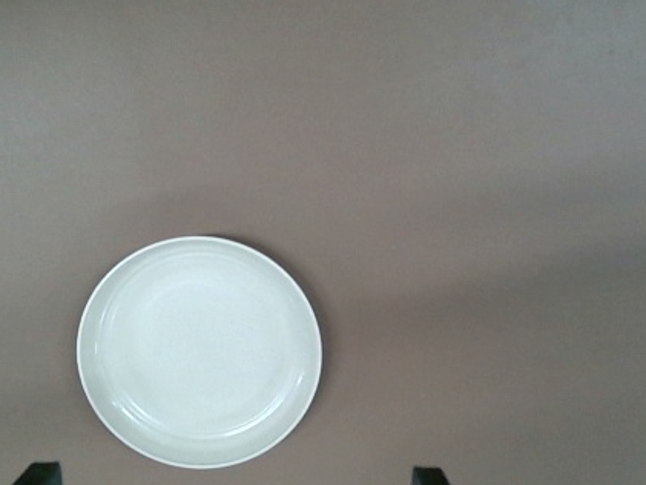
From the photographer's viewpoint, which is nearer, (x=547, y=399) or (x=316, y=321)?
(x=316, y=321)

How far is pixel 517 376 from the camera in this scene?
20.49 inches

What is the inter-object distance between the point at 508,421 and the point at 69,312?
0.391 m

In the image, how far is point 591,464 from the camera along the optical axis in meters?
0.538

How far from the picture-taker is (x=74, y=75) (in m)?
0.457

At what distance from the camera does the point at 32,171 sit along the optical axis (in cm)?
46.5

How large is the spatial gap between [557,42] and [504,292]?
0.665ft

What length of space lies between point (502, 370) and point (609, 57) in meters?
0.267

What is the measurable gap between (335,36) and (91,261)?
0.267 m

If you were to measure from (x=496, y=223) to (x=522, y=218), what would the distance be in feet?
0.071

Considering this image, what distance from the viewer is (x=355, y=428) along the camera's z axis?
518mm

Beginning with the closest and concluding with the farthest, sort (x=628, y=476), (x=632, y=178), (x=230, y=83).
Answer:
(x=230, y=83) < (x=632, y=178) < (x=628, y=476)

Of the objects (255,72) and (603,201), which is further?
(603,201)

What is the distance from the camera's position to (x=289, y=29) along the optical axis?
464 millimetres

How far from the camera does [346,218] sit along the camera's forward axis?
0.489 meters

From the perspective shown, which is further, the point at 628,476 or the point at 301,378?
the point at 628,476

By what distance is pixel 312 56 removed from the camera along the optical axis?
1.536 feet

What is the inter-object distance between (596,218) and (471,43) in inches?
6.93

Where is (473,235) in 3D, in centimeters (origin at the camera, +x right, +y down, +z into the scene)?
(12.3, -0.5, 49.9)

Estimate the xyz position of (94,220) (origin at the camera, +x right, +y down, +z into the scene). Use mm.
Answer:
(-187, -18, 475)

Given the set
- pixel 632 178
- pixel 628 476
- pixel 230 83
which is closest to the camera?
pixel 230 83

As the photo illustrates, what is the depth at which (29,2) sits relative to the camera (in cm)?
44.6

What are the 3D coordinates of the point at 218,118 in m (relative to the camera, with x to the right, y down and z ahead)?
(-0.083, -0.098, 0.470)
